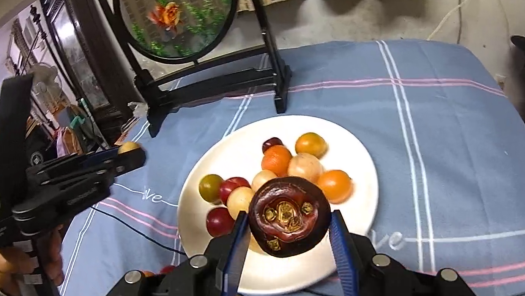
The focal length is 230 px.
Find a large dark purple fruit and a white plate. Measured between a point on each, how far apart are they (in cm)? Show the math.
Large dark purple fruit: pixel (289, 215), depth ≈ 10.8 cm
White plate: pixel (236, 155), depth ≈ 35.4 cm
Offset in the image plane ≈ 8.9 cm
Depth offset = 35.4 - 10.8 = 24.6 cm
Straight-line distance = sqrt(offset in the image plane^2 + depth offset^2) = sqrt(8.9^2 + 24.6^2) = 26.2 cm
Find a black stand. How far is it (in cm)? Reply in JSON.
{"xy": [276, 76], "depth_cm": 42.3}
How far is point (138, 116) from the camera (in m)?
1.155
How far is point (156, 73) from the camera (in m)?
1.227
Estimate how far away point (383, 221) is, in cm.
23.6
